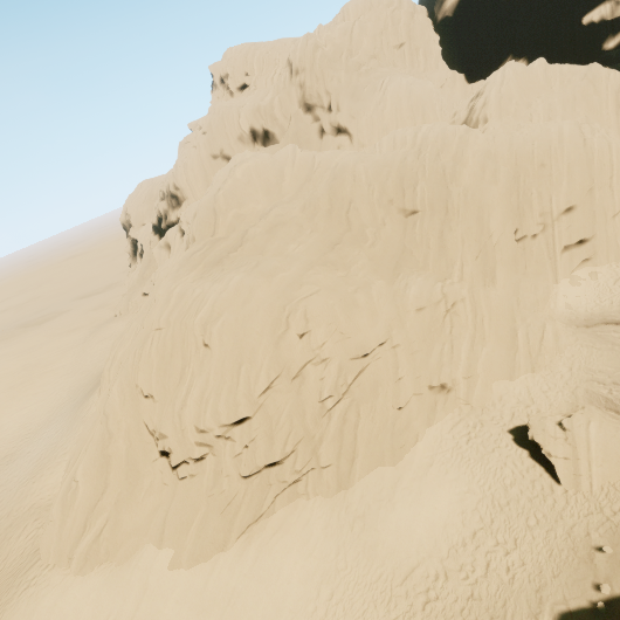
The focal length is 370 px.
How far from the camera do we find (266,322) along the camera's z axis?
1693 cm

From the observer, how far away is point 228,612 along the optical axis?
15.6 m

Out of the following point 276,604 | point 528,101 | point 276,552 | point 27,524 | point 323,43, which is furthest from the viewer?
point 323,43

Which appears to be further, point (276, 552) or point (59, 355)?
point (59, 355)

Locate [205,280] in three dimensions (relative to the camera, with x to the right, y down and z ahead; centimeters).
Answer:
(-540, -159, 1926)

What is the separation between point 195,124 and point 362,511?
53.8 metres

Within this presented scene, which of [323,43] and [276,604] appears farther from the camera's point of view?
[323,43]

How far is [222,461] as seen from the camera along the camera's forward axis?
677 inches

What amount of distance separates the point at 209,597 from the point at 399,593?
25.0 feet

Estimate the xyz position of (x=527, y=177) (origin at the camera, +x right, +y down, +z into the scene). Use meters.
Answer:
(16.07, -9.91, 27.04)

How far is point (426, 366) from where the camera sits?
69.6 feet

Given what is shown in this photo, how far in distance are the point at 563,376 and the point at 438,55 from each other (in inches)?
1589

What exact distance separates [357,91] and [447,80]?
13909mm

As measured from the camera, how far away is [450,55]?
45.0 m

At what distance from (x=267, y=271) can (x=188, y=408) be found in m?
7.22

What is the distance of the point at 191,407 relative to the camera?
16.6 metres

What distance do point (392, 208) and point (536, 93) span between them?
2200 centimetres

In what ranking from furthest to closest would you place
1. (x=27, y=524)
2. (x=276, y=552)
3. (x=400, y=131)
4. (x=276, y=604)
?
(x=400, y=131)
(x=27, y=524)
(x=276, y=552)
(x=276, y=604)

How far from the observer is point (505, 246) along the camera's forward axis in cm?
2613

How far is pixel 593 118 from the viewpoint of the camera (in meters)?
31.9

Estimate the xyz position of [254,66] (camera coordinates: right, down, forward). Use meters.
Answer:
(-7.06, -30.91, 45.65)

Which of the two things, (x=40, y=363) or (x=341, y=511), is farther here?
(x=40, y=363)

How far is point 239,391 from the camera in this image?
53.0 ft
